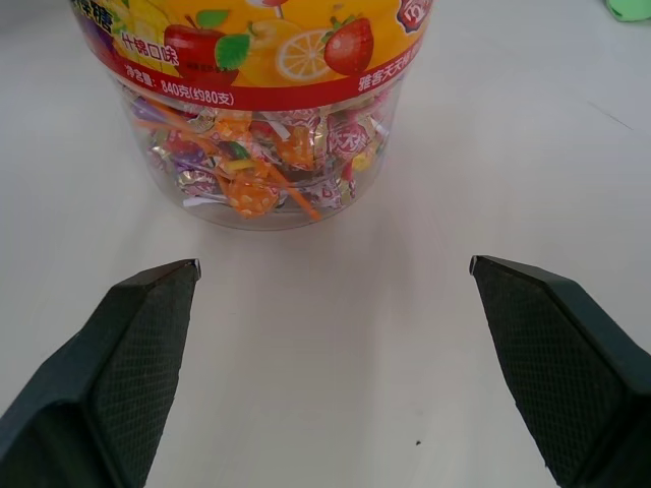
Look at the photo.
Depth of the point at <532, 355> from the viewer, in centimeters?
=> Approximately 7.5 centimeters
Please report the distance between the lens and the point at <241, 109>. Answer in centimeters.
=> Approximately 13.8 centimeters
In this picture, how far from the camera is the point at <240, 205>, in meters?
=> Approximately 0.196 meters
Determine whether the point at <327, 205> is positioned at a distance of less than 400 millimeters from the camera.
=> Yes
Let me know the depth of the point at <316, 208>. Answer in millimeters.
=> Approximately 208 millimeters
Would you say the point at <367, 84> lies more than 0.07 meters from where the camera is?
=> Yes
